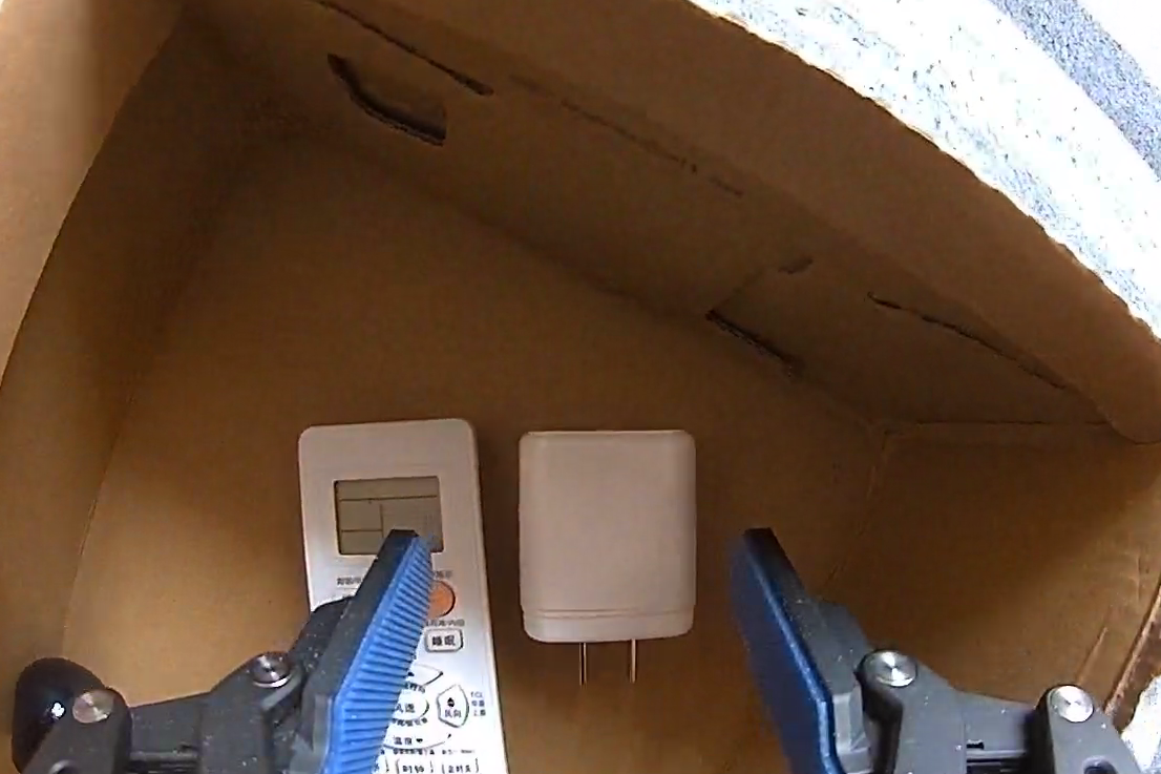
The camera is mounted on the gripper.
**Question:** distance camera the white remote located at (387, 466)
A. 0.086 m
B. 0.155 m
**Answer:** B. 0.155 m

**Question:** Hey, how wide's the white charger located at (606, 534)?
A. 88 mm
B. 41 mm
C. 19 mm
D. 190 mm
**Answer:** B. 41 mm

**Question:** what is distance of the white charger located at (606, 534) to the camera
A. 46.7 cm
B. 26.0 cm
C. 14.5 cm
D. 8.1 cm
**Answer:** C. 14.5 cm

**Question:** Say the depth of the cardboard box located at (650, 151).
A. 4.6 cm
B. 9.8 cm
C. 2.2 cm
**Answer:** B. 9.8 cm

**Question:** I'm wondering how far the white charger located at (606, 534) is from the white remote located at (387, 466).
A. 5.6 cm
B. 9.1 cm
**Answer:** A. 5.6 cm

